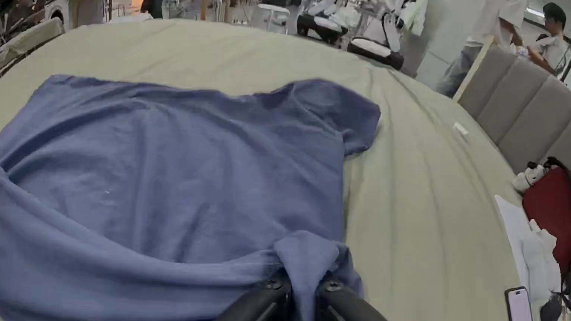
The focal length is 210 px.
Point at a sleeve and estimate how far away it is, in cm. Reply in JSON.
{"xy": [344, 110], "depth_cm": 26.5}
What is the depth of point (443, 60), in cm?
212.3
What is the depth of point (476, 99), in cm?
64.9
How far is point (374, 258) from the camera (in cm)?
16.2
